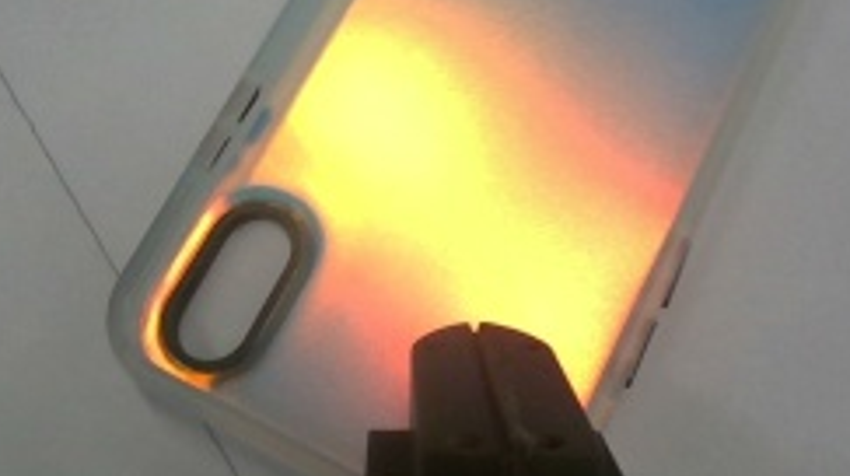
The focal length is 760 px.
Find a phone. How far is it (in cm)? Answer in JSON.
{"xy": [438, 180], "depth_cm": 12.4}
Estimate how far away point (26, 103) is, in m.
0.138
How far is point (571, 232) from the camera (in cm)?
11.9
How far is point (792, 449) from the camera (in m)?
0.108
